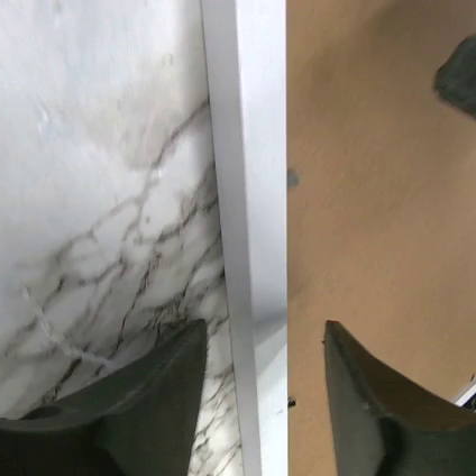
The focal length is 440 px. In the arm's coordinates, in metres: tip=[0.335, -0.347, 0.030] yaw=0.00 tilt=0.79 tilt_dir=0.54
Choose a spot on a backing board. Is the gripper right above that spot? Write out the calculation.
Backing board: pixel (414, 225)
Where the gripper would land: (259, 328)
Error right in the image: about 0.095 m
Error up in the image: about 0.011 m
Image right, in the arm's axes = (cos(yaw), sin(yaw)) = (cos(0.00), sin(0.00)) = (1.000, 0.000)
Image up, in the arm's axes = (-sin(yaw), cos(yaw)) = (0.000, 1.000)
Move = error right * image right + error up * image up = 0.095 * (1.000, 0.000) + 0.011 * (0.000, 1.000) = (0.095, 0.011) m
Target = tip + move = (0.335, -0.347) + (0.095, 0.011) = (0.430, -0.336) m
Distance to move = sqrt(0.095^2 + 0.011^2) = 0.096 m
Lined up (within 0.02 m)? 0.096 >= 0.02, so no
